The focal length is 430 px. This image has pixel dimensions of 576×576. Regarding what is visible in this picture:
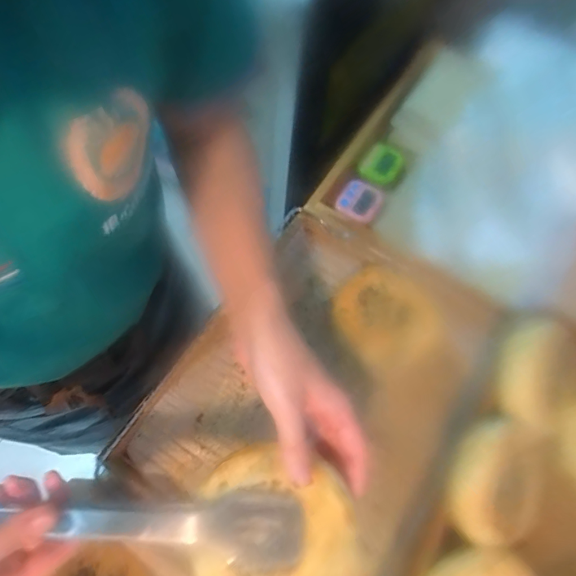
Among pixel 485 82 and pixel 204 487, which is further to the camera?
pixel 485 82

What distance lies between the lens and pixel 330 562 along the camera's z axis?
28.7cm

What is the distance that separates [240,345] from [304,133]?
2.922 ft

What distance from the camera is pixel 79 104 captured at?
188mm

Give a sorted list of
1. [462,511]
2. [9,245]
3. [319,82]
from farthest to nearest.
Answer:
[319,82]
[462,511]
[9,245]

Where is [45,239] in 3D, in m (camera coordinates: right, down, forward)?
(-0.119, -0.024, 0.207)

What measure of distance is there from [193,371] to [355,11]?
88.0cm

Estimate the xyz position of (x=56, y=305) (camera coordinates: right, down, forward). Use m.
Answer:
(-0.131, 0.010, 0.240)

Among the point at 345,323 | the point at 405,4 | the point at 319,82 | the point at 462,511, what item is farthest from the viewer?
the point at 319,82

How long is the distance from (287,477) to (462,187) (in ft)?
1.671

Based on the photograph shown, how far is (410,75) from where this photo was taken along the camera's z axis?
24.39 inches

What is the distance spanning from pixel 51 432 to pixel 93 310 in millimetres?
436

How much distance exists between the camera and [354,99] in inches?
40.63

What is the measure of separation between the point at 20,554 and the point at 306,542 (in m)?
0.199

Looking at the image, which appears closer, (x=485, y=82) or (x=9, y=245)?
(x=9, y=245)

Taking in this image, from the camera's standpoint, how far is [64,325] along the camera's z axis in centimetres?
26.2

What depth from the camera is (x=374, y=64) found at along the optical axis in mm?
980

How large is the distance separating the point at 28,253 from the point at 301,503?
0.775 ft

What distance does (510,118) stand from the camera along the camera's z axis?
59.1 cm

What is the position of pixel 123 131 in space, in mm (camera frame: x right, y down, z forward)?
(-80, -77, 209)

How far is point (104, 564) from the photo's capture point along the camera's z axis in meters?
0.402

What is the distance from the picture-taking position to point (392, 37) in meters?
0.943

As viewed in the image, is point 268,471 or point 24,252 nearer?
point 24,252
